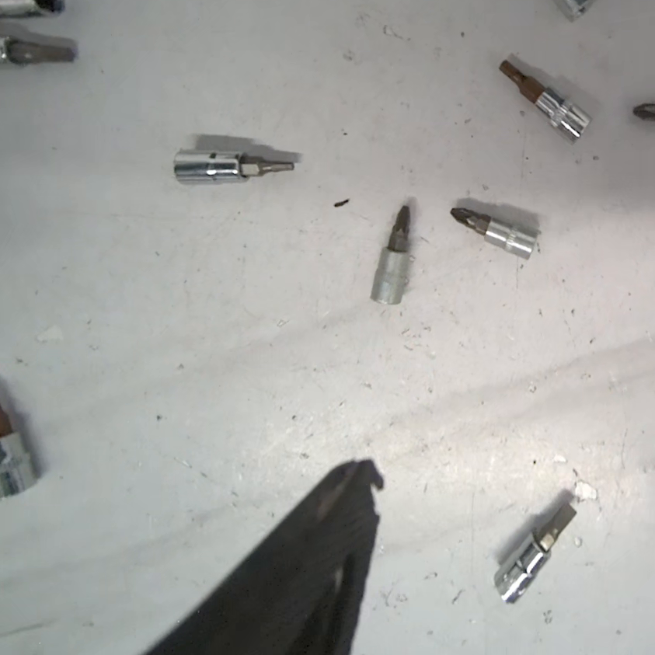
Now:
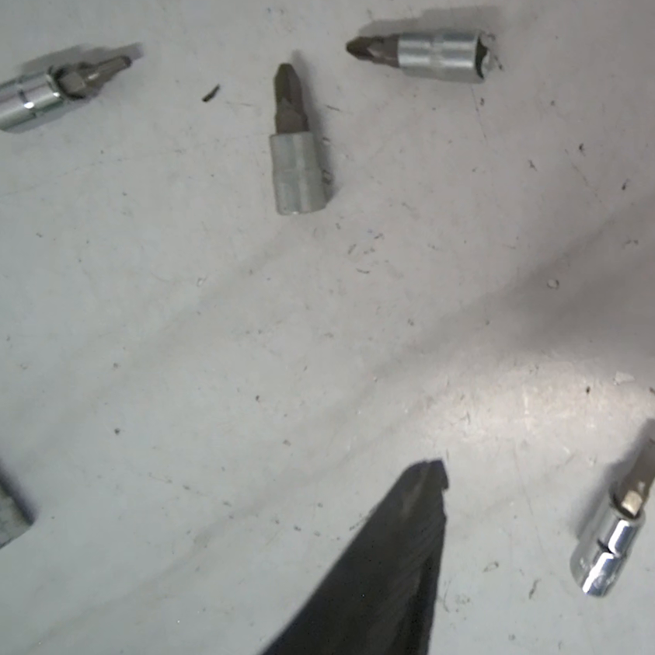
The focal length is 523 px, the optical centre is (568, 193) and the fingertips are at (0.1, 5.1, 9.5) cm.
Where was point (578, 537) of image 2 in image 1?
[500, 562]
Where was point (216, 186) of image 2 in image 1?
[320, 262]
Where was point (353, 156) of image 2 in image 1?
[427, 272]
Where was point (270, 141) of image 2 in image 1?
[382, 251]
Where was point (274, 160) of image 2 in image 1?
[381, 264]
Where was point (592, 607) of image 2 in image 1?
[494, 616]
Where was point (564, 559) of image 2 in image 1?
[487, 576]
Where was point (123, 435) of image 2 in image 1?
[163, 421]
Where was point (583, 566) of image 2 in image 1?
[507, 579]
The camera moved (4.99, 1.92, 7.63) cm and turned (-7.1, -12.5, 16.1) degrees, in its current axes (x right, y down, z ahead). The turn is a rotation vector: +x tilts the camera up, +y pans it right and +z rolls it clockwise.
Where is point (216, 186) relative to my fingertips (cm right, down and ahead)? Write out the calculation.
Match in image 1: (320, 262)
Lens distortion: small
Corrected for the turn = (320, 262) rotated by (7.1, 12.5, -16.1) degrees = (467, 240)
Shift in x = 467 − 216 = 251 px
Pixels from centre = 467 − 568 = -101 px
Depth = (focal length × move right − pixels from centre × move ahead) ÷ shift = (523 × 4.99 − (-101) × 7.63) ÷ 251 = (2609.77 − (-770.63)) ÷ 251 = 3380.4 ÷ 251 = 13.5 cm
Right of the camera = (x − centre x) × depth ÷ focal length = (216 − 568) × 13.5 ÷ 523 = -9.1 cm
Down from the camera = (y − centre y) × depth ÷ focal length = (186 − 193) × 13.5 ÷ 523 = -0.2 cm
From the fingertips = (right, down, depth) − fingertips = (-9.1, -0.2, 13.5) − (0.1, 5.1, 9.5) = (-9.2, -5.3, 4.0) cm
Would closing now pinch that exact spot? no
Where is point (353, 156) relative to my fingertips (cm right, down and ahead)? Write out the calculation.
Match in image 1: (427, 272)
Lens distortion: small
Corrected for the turn = (427, 272) rotated by (7.1, 12.5, -16.1) degrees = (561, 225)
Shift in x = 561 − 353 = 208 px
Pixels from centre = 561 − 568 = -7 px
Depth = (focal length × move right − pixels from centre × move ahead) ÷ shift = (523 × 4.99 − (-7) × 7.63) ÷ 208 = (2609.77 − (-53.41)) ÷ 208 = 2663.18 ÷ 208 = 12.8 cm
Right of the camera = (x − centre x) × depth ÷ focal length = (353 − 568) × 12.8 ÷ 523 = -5.3 cm
Down from the camera = (y − centre y) × depth ÷ focal length = (156 − 193) × 12.8 ÷ 523 = -0.9 cm
From the fingertips = (right, down, depth) − fingertips = (-5.3, -0.9, 12.8) − (0.1, 5.1, 9.5) = (-5.4, -6.0, 3.3) cm
Would closing now pinch that exact spot? no
